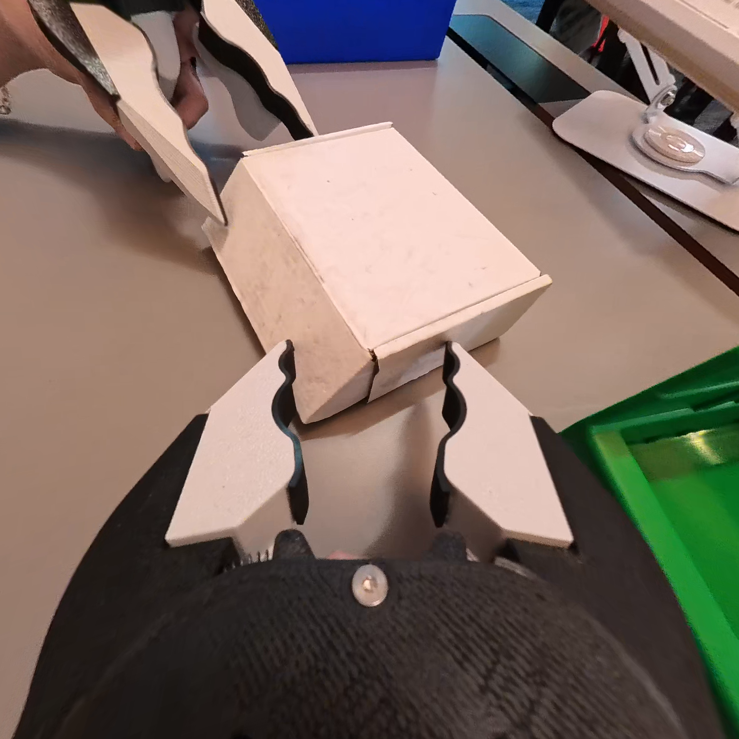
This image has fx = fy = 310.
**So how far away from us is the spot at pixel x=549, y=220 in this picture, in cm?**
About 26.7 centimetres.

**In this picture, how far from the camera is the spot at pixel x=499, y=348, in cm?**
About 20.1 centimetres.

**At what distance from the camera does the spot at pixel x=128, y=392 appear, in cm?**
About 16.3 centimetres.

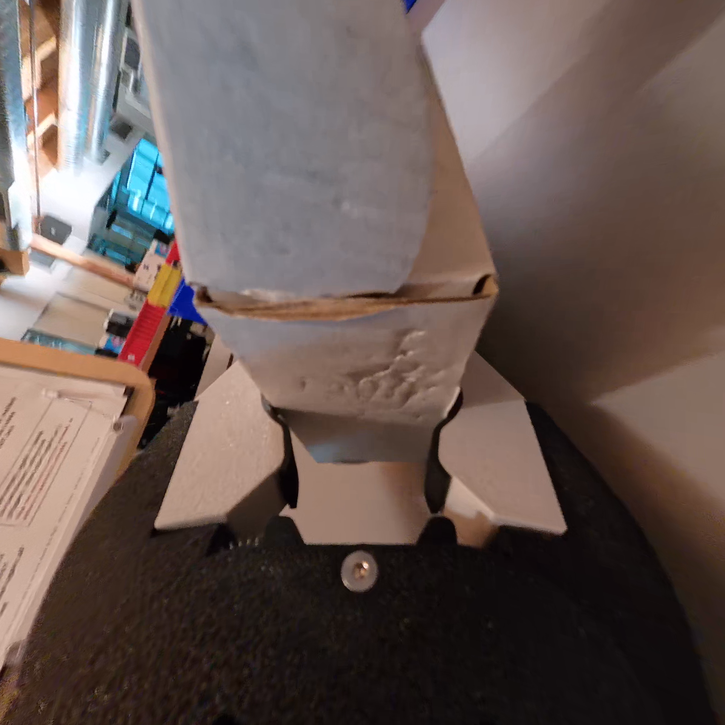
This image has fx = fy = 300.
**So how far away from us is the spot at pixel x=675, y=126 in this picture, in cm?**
About 11.5 centimetres.

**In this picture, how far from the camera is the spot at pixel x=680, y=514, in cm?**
About 8.1 centimetres.

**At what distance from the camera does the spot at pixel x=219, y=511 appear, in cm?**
About 6.2 centimetres.

